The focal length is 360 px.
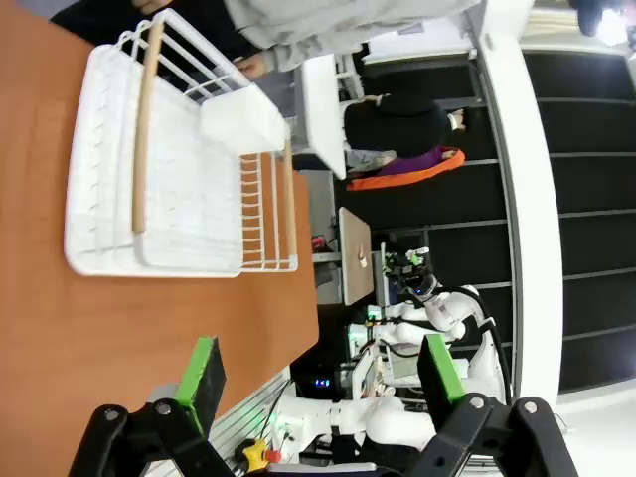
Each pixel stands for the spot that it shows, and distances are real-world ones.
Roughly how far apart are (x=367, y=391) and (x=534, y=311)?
3092 millimetres

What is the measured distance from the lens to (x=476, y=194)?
14.576ft

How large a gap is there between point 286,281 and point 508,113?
4.376 meters

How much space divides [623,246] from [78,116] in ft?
18.114

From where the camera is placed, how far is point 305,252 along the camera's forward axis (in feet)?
3.909

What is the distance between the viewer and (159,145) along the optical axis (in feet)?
1.713

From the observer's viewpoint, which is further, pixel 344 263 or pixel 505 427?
pixel 344 263

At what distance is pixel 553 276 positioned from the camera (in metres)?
3.986

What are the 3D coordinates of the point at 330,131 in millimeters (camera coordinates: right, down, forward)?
(62, -516, 1599)

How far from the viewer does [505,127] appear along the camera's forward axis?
408.1 centimetres

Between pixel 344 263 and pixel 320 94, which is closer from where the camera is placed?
pixel 320 94

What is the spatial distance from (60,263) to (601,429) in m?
4.777

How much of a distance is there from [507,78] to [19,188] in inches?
202.64

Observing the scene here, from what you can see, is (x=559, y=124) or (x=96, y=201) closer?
(x=96, y=201)

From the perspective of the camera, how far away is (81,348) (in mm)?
348

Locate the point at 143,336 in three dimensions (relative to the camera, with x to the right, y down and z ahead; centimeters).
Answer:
(-24.4, 12.9, 45.6)

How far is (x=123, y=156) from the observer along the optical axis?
44.5cm

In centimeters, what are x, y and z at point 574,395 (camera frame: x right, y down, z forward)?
(353.8, 206.9, 372.9)

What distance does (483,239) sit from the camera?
4.476 metres

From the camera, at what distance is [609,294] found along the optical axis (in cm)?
368.1

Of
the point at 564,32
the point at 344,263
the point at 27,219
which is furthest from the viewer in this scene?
the point at 564,32

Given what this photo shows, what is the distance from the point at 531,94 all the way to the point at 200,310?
4966 mm

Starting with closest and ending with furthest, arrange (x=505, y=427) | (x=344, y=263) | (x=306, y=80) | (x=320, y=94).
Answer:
(x=505, y=427), (x=306, y=80), (x=320, y=94), (x=344, y=263)
